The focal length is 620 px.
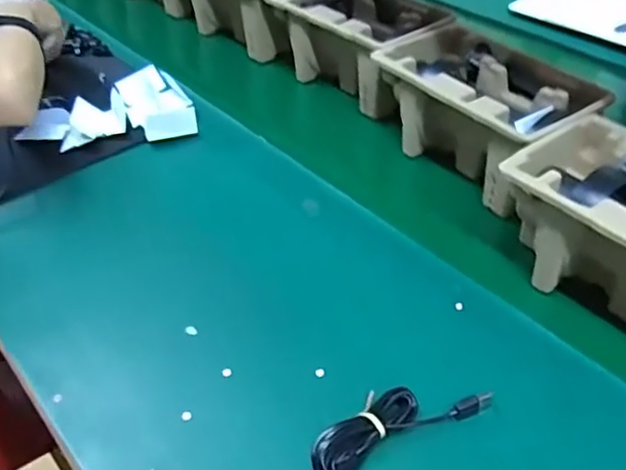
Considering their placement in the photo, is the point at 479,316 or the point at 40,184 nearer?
the point at 479,316

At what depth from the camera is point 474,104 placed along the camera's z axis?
605 mm

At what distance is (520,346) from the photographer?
0.497 m

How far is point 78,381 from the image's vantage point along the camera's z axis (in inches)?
19.10

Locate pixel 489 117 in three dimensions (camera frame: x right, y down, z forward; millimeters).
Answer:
(167, -111, 579)

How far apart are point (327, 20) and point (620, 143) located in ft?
1.235

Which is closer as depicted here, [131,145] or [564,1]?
[131,145]

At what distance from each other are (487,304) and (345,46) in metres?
0.391

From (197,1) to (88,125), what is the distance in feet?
1.136

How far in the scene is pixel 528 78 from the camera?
66.6 cm

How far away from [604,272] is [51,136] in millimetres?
609

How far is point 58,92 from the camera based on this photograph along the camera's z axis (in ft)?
2.659

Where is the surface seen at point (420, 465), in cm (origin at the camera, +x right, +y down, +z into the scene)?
(7.4, 15.9, 42.7)

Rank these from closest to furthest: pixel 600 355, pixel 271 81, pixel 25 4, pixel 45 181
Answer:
pixel 600 355, pixel 45 181, pixel 25 4, pixel 271 81

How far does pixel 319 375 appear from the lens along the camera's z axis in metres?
0.488

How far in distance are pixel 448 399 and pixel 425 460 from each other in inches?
2.05

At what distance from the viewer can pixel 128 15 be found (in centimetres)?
113.0

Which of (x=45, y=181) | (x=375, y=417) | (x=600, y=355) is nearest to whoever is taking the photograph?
(x=375, y=417)

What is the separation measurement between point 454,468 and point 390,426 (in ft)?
0.168

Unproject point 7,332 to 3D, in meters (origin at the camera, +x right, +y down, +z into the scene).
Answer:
(-0.254, 0.081, 0.520)

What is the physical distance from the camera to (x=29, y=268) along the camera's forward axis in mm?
596

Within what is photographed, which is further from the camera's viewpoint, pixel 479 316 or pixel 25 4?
pixel 25 4

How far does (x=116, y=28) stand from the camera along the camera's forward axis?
3.963 feet
